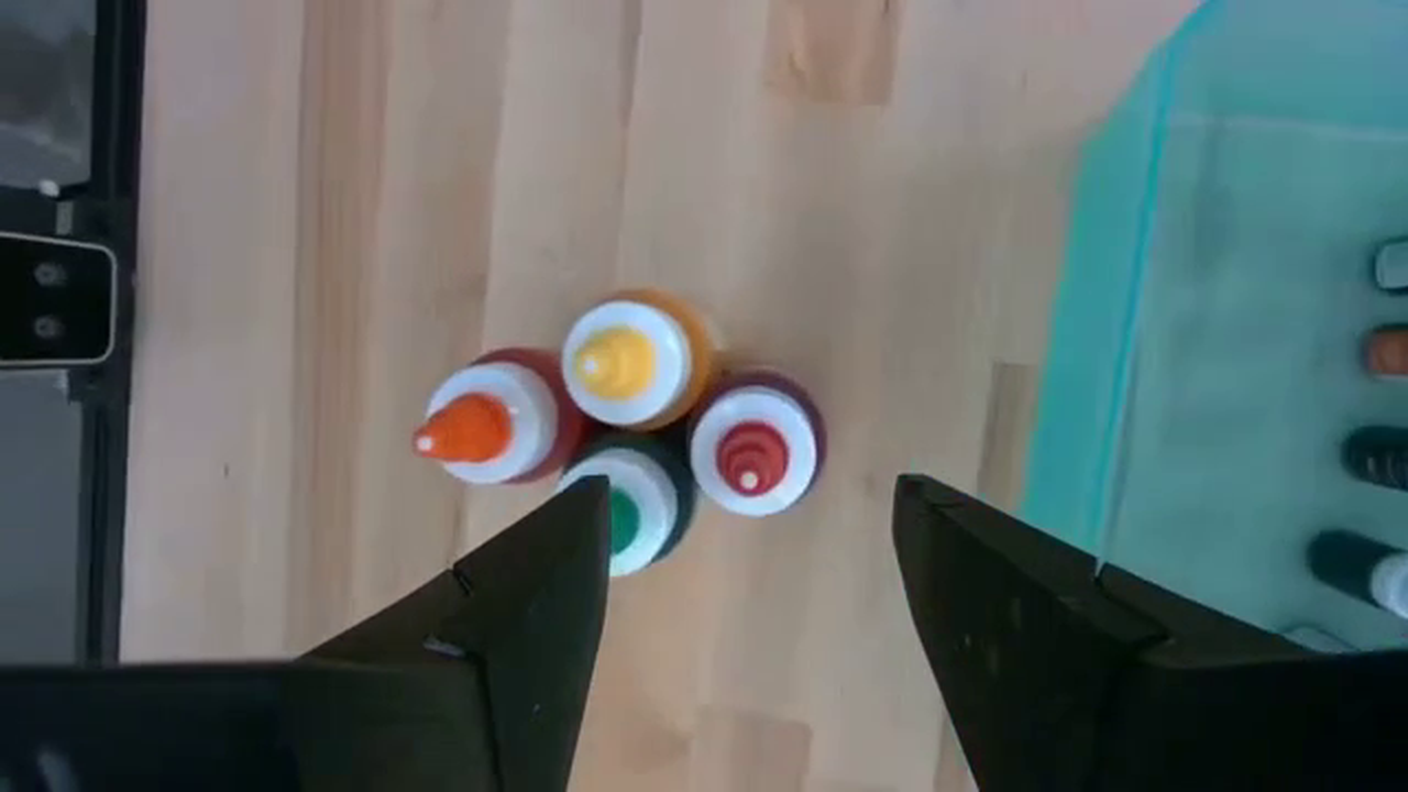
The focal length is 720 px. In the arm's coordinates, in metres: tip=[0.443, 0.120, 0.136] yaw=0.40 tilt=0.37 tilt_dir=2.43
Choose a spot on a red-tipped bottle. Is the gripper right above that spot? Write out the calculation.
Red-tipped bottle: at (755, 445)
Going straight down, the gripper lands at: (783, 473)
Gap right in the image ≈ -0.006 m
Gap up in the image ≈ 0.006 m
Image right, in the arm's axes = (cos(yaw), sin(yaw)) = (cos(0.40), sin(0.40)) = (0.921, 0.389)
Image up, in the arm's axes = (-sin(yaw), cos(yaw)) = (-0.389, 0.921)
Move = gap right * image right + gap up * image up = -0.006 * (0.921, 0.389) + 0.006 * (-0.389, 0.921) = (-0.008, 0.003) m
New position = tip + move = (0.443, 0.120) + (-0.008, 0.003) = (0.435, 0.123) m
Distance to move = sqrt((-0.008)^2 + 0.003^2) = 0.009 m
Lined up (within 0.02 m)? 0.009 < 0.02, so yes
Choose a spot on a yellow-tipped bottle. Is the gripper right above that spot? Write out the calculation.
Yellow-tipped bottle: at (634, 359)
Going straight down, the gripper lands at: (783, 473)
Gap right in the image ≈ -0.031 m
Gap up in the image ≈ 0.024 m
Image right, in the arm's axes = (cos(yaw), sin(yaw)) = (cos(0.40), sin(0.40)) = (0.921, 0.389)
Image up, in the arm's axes = (-sin(yaw), cos(yaw)) = (-0.389, 0.921)
Move = gap right * image right + gap up * image up = -0.031 * (0.921, 0.389) + 0.024 * (-0.389, 0.921) = (-0.038, 0.010) m
New position = tip + move = (0.443, 0.120) + (-0.038, 0.010) = (0.405, 0.130) m
Distance to move = sqrt((-0.038)^2 + 0.010^2) = 0.039 m
Lined up (within 0.02 m)? 0.039 >= 0.02, so no
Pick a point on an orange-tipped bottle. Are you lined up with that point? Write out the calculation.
Orange-tipped bottle: at (489, 423)
Going straight down, the gripper lands at: (783, 473)
Gap right in the image ≈ -0.063 m
Gap up in the image ≈ 0.010 m
Image right, in the arm's axes = (cos(yaw), sin(yaw)) = (cos(0.40), sin(0.40)) = (0.921, 0.389)
Image up, in the arm's axes = (-sin(yaw), cos(yaw)) = (-0.389, 0.921)
Move = gap right * image right + gap up * image up = -0.063 * (0.921, 0.389) + 0.010 * (-0.389, 0.921) = (-0.062, -0.015) m
New position = tip + move = (0.443, 0.120) + (-0.062, -0.015) = (0.381, 0.105) m
Distance to move = sqrt((-0.062)^2 + (-0.015)^2) = 0.064 m
Lined up (within 0.02 m)? 0.064 >= 0.02, so no
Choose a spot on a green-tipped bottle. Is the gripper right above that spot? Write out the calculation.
Green-tipped bottle: at (632, 507)
Going straight down, the gripper lands at: (783, 473)
Gap right in the image ≈ -0.033 m
Gap up in the image ≈ -0.008 m
Image right, in the arm's axes = (cos(yaw), sin(yaw)) = (cos(0.40), sin(0.40)) = (0.921, 0.389)
Image up, in the arm's axes = (-sin(yaw), cos(yaw)) = (-0.389, 0.921)
Move = gap right * image right + gap up * image up = -0.033 * (0.921, 0.389) + (-0.008) * (-0.389, 0.921) = (-0.027, -0.020) m
New position = tip + move = (0.443, 0.120) + (-0.027, -0.020) = (0.416, 0.100) m
Distance to move = sqrt((-0.027)^2 + (-0.020)^2) = 0.034 m
Lined up (within 0.02 m)? 0.034 >= 0.02, so no
